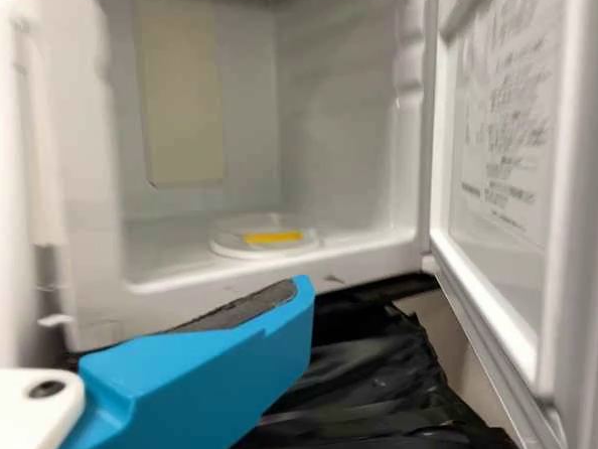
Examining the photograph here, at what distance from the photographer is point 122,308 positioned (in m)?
0.289

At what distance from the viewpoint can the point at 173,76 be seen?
0.553m

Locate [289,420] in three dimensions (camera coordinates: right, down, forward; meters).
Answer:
(-0.007, 0.140, 0.325)

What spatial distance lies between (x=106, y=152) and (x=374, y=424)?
0.836ft

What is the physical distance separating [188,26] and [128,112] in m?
0.130

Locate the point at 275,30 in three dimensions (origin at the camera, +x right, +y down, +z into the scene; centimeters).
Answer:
(-3.2, -26.0, 61.2)

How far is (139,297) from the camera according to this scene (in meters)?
0.297

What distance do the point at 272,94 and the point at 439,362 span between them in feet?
1.340

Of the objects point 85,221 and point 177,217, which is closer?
point 85,221

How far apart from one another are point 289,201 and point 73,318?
1.182 ft

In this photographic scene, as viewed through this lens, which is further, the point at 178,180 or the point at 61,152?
the point at 178,180

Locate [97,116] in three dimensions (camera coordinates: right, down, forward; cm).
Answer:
(-12.3, -6.6, 27.9)

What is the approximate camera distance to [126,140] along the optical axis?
0.534 m

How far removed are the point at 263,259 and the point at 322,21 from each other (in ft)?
1.025

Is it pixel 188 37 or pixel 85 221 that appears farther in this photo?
pixel 188 37

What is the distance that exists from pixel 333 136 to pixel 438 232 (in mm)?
173

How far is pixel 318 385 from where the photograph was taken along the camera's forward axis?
35.7cm

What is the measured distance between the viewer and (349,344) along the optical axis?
0.397 metres

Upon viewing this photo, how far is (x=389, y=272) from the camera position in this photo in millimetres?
418

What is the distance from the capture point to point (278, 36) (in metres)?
0.609

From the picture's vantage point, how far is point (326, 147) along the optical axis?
538 mm
